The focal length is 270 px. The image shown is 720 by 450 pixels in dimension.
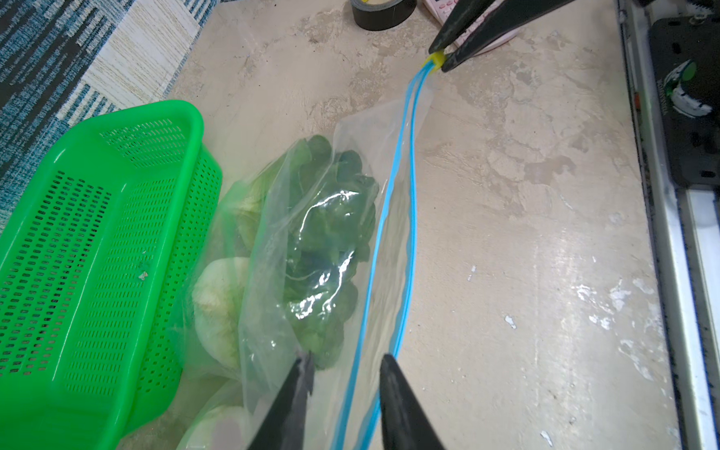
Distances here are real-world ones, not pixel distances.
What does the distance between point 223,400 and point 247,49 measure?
0.530 m

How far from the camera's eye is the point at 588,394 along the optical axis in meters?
0.235

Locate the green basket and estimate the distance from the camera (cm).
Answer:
(196, 121), 30.9 cm

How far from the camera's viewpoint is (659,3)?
0.328 metres

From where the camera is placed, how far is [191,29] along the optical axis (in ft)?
1.813

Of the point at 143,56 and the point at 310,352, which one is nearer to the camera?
the point at 310,352

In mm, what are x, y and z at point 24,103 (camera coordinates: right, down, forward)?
(-467, -159, 348)

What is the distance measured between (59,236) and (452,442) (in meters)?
0.522

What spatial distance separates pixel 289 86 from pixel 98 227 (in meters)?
0.354

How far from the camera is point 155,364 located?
10.16 inches

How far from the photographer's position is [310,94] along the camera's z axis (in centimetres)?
41.5

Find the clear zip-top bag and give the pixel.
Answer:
(273, 244)

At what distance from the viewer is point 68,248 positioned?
14.16 inches

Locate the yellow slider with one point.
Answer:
[435,59]

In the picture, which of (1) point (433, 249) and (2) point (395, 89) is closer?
(1) point (433, 249)

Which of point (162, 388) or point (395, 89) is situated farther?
point (395, 89)

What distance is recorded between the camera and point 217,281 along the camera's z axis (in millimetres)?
265

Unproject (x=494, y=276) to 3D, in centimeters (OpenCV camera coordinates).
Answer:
(13.0, 4.6, 27.7)

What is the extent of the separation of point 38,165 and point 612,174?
722 mm

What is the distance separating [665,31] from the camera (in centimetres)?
31.0
